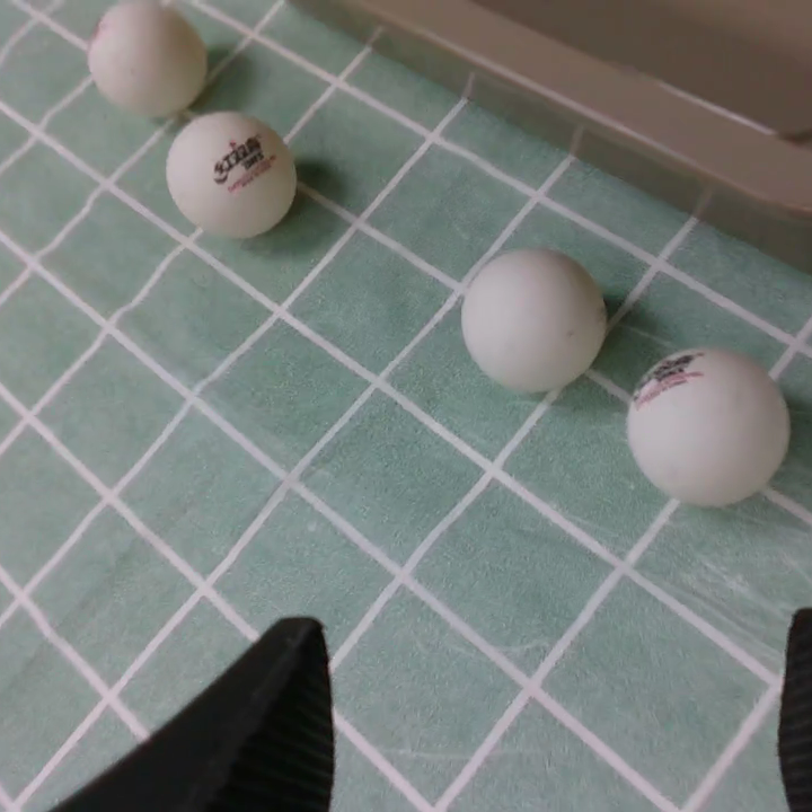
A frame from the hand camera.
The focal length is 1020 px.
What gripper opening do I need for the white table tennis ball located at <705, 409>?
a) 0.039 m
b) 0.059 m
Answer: a
